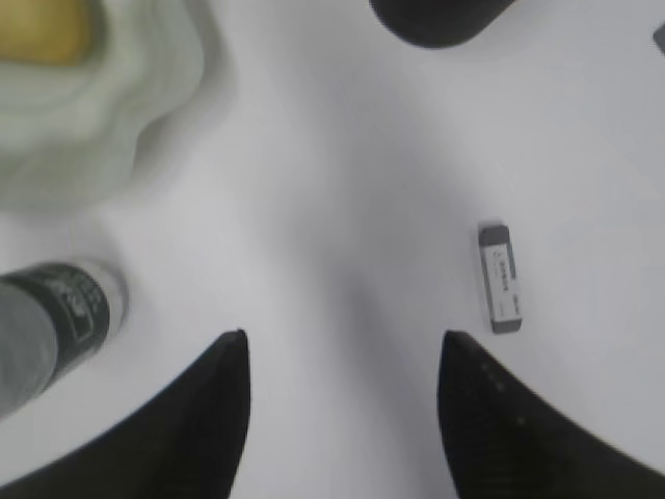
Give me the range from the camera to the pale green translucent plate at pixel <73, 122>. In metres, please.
The depth is 0.269 m.
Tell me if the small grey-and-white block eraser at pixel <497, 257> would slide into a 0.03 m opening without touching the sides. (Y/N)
Y
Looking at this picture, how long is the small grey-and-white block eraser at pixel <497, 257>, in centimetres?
6.2 cm end to end.
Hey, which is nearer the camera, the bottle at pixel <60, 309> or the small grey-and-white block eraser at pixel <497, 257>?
It looks like the bottle is nearer.
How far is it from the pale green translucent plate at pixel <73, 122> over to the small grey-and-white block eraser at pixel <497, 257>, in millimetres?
The distance is about 240 mm.
